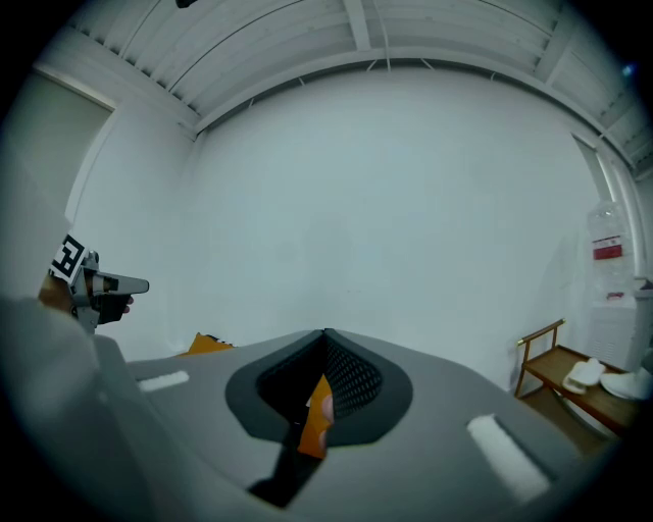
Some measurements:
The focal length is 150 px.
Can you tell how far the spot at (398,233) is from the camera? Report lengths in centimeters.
About 60 centimetres
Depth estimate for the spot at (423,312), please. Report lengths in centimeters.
About 54 centimetres
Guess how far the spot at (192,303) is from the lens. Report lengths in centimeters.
About 92 centimetres
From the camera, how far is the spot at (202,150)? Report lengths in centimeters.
About 115 centimetres
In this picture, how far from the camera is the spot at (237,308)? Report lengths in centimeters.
About 79 centimetres
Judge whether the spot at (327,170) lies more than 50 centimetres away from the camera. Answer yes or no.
Yes
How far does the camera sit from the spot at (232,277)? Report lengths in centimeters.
About 82 centimetres
